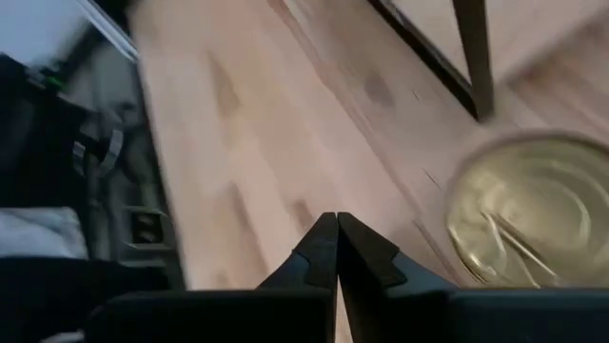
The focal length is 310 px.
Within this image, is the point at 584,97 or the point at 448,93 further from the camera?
the point at 448,93

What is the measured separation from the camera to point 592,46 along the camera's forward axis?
0.180 m

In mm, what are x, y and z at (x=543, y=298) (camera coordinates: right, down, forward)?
(27, 15, 36)

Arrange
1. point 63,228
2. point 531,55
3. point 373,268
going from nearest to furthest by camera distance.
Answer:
point 373,268, point 531,55, point 63,228

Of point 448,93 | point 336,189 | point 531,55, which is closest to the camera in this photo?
point 531,55

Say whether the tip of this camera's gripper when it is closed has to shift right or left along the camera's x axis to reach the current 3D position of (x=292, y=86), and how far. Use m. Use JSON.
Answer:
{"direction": "left", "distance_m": 0.028}

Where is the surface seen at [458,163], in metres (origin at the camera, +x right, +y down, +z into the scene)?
(0.096, -0.006, 0.203)

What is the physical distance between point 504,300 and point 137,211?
33.5 cm

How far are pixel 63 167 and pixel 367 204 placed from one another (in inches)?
89.54

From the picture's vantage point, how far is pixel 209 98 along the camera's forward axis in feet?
1.168

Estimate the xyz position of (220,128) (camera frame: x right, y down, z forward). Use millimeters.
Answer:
(-98, -48, 335)

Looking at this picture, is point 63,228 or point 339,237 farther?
point 63,228

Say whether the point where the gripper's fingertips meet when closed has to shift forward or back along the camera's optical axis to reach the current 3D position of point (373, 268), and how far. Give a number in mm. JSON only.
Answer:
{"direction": "back", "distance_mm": 42}

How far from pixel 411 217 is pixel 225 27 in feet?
1.037

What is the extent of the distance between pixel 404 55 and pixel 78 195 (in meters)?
2.279

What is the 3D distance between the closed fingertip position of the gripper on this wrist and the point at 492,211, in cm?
9.8

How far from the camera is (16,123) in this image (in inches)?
56.92

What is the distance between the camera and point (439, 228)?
199mm

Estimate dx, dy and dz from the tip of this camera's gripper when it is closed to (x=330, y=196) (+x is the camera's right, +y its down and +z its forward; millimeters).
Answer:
(5, 0, 136)

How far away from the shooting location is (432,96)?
0.222 m

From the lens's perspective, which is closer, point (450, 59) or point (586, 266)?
point (586, 266)

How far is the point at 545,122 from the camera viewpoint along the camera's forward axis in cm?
18.3

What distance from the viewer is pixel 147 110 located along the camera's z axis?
42.1 centimetres

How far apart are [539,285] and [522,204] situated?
1.51 inches

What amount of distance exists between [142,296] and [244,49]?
1.145ft

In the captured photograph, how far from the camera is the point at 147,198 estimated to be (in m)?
0.340

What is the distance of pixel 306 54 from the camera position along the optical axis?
0.295 m
